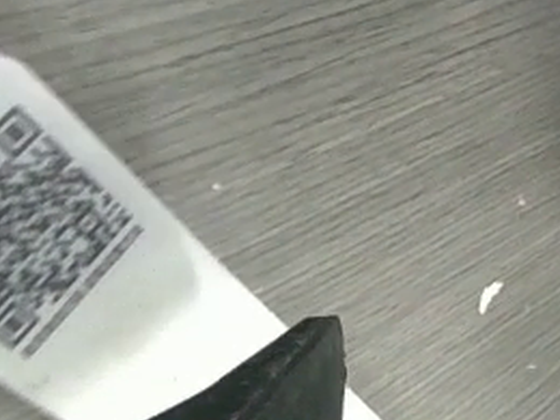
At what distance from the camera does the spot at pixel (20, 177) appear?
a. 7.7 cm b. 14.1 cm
b.
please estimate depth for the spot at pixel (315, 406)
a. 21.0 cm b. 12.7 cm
b.
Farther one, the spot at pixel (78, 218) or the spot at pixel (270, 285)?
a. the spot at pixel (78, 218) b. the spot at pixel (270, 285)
b.
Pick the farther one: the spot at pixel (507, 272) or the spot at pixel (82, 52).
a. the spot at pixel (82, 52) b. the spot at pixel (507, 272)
b.
